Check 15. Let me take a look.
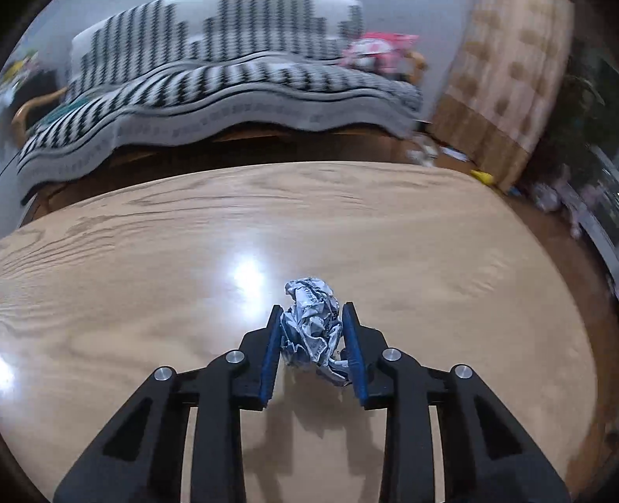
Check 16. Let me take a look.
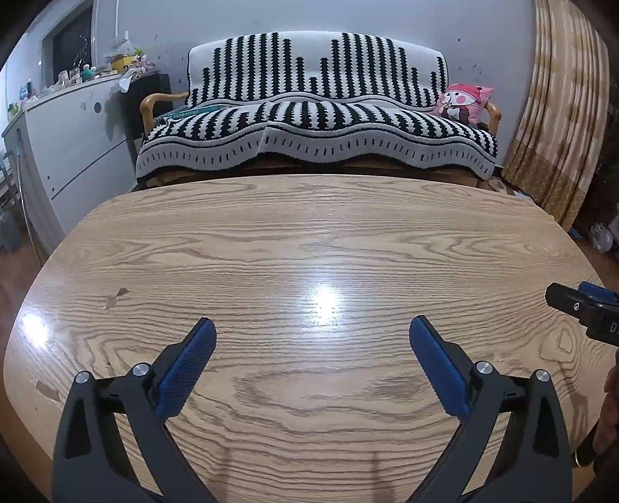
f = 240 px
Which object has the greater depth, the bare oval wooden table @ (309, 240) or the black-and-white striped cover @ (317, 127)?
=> the black-and-white striped cover
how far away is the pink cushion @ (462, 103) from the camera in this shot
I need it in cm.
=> approx. 84.3 cm
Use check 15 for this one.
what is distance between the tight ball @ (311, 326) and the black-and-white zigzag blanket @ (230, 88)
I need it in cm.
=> approx. 70.2 cm
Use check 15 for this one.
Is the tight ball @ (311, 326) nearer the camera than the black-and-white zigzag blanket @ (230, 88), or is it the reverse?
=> the tight ball
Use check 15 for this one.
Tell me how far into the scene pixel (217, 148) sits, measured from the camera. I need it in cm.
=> approx. 67.6 cm
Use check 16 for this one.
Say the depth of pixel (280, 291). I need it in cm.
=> approx. 23.9 cm
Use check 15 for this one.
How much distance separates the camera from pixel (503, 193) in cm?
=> approx. 135.6 cm
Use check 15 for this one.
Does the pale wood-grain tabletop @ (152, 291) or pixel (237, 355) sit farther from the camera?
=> the pale wood-grain tabletop @ (152, 291)
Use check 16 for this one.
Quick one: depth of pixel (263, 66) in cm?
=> approx. 102.9 cm
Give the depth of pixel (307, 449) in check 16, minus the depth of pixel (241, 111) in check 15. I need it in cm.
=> -47.3 cm
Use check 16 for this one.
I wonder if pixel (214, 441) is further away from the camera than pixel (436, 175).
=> no
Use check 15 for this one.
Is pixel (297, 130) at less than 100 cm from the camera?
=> yes
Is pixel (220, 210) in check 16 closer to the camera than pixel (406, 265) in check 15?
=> no
